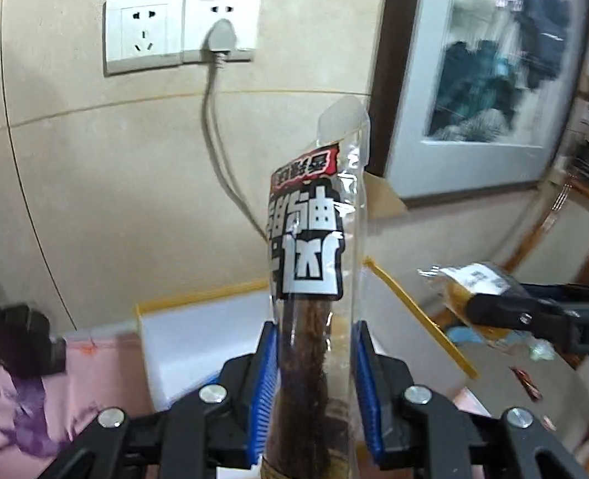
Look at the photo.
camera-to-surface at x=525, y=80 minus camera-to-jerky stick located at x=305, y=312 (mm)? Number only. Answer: 417
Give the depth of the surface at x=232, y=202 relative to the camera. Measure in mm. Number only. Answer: 465
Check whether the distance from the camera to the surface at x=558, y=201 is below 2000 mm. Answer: Yep
